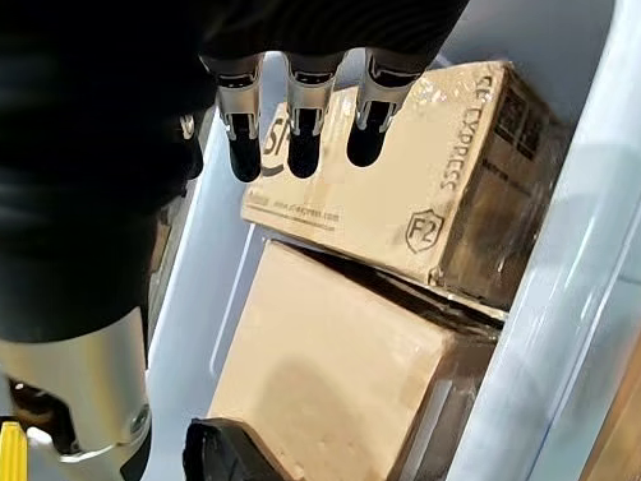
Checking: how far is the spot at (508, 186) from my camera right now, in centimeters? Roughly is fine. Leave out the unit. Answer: 24
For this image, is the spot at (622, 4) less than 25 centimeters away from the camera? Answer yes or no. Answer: yes
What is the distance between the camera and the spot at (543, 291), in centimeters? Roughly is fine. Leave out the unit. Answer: 15
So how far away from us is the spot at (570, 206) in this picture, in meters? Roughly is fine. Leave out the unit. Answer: 0.15
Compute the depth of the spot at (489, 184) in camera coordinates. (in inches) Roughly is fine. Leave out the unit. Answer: 9
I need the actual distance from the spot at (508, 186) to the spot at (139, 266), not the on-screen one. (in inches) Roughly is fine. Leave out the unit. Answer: 9
